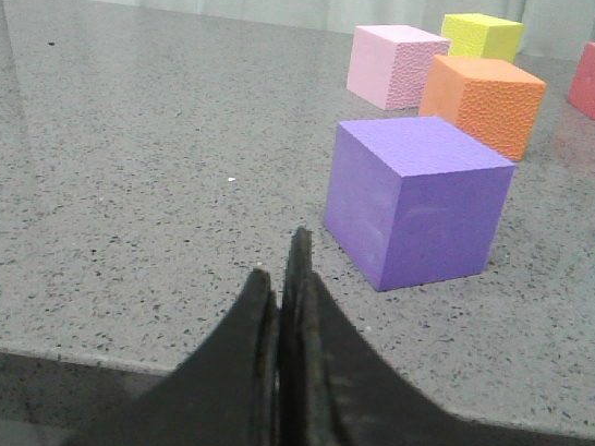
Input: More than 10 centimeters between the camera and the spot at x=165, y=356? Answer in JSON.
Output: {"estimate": true}
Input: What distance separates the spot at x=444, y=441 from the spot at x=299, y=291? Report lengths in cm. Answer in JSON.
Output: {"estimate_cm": 5.1}
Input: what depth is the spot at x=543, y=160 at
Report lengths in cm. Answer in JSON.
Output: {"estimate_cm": 40.6}
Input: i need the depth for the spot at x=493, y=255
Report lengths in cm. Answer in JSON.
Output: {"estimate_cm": 28.2}
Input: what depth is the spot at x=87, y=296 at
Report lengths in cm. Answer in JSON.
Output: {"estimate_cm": 22.3}
